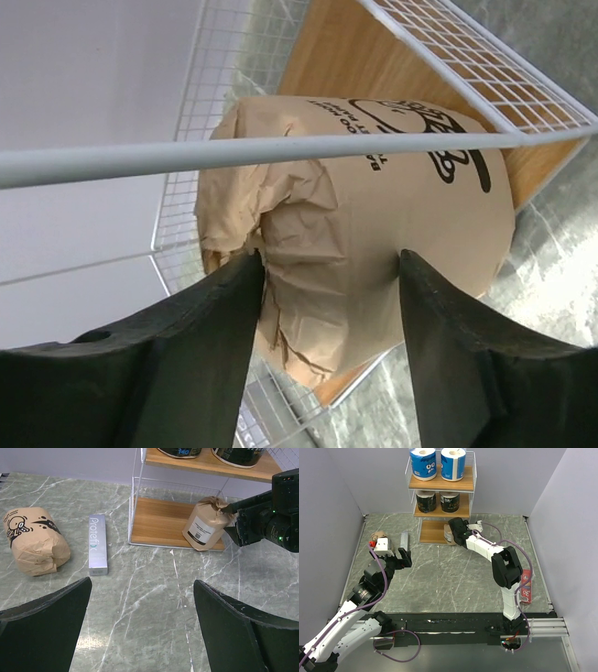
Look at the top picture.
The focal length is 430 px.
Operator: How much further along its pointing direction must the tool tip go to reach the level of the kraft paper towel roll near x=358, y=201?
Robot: Approx. 5 mm.
